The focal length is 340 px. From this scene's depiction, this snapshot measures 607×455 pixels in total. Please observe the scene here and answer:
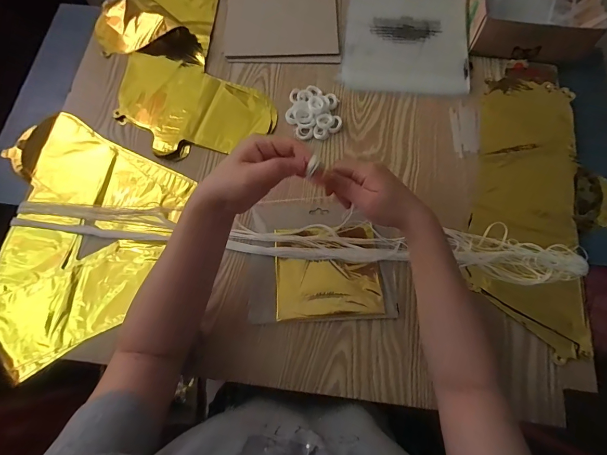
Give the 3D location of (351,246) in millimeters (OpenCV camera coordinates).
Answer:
(67, 27, 465)

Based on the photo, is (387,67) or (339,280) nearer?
(339,280)

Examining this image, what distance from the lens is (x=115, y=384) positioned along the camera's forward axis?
1.131ft

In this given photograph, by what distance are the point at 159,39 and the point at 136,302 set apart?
1.475 ft

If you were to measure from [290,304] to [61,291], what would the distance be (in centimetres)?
31.1

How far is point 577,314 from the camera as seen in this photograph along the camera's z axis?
17.30 inches

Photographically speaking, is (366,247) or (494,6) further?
(494,6)

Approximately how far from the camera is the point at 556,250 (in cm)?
45.2

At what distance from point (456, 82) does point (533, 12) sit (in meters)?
0.16

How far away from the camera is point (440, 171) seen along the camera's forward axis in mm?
501

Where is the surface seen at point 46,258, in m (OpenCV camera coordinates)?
(-0.357, 0.042, 0.490)

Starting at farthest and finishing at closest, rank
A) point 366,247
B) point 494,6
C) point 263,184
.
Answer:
1. point 494,6
2. point 366,247
3. point 263,184

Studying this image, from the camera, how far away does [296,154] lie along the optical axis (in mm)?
313

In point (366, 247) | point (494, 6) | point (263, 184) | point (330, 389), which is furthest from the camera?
point (494, 6)

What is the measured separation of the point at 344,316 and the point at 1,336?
0.45 metres

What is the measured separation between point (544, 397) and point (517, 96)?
0.45 m

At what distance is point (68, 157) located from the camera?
532mm

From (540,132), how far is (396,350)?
40.9 centimetres

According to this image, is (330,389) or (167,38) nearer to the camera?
(330,389)

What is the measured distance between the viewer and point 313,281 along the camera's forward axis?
0.46 m

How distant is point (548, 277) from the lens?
1.440ft

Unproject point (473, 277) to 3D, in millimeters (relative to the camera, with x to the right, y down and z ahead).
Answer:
(234, 69, 451)

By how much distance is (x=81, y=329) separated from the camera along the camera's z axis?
46.2 cm
